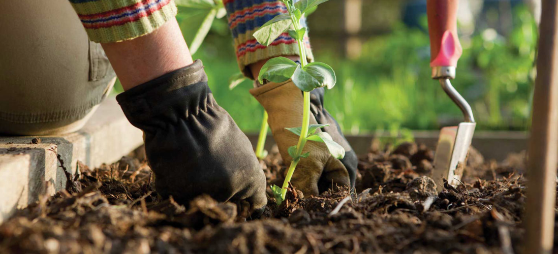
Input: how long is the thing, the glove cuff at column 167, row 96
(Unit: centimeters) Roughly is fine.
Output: 9 cm.
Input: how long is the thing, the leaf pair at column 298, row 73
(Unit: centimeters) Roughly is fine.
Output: 8 cm.
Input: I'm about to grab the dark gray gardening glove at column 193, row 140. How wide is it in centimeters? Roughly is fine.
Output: 10 cm.
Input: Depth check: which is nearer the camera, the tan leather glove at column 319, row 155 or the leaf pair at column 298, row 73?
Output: The leaf pair.
